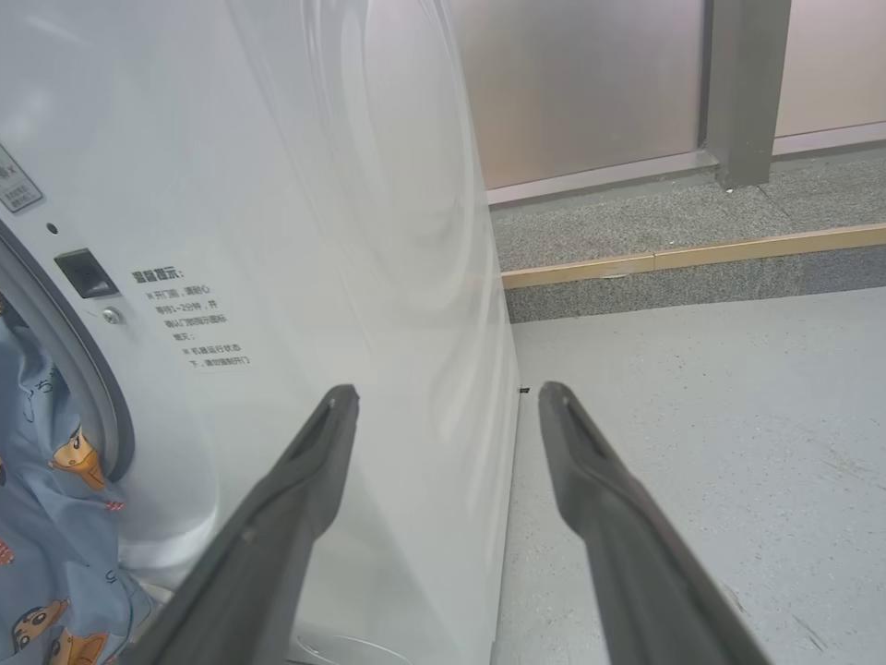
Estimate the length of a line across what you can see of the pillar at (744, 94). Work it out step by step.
Physical span ≈ 13.4 cm
Opposite edges: (708, 92), (779, 96)
Span in pixels = √((779 − 708)² + (96 − 92)²) = 71 px
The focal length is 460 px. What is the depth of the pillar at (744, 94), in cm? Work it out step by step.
Distance = focal length × physical span / span in pixels = 460 × 13.4 / 71 = 86.8 cm
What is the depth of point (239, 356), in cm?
19.3
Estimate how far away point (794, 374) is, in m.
0.669
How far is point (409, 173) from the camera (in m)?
0.321
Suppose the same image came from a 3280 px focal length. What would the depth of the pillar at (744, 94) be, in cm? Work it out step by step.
Distance = focal length × physical span / span in pixels = 3280 × 13.4 / 71 = 619.0 cm
